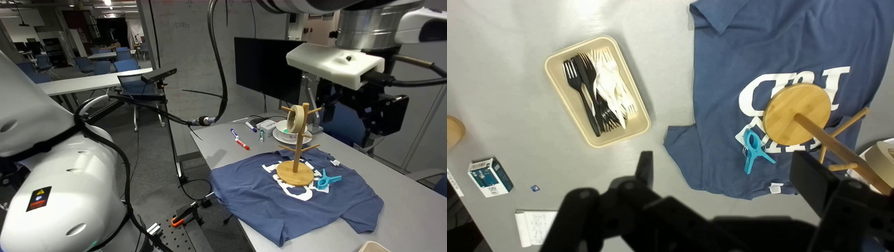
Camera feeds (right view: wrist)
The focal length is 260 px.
### How long is the small box at column 490, row 178 in reality?
1. 10.3 centimetres 2. 7.0 centimetres 3. 4.7 centimetres
1

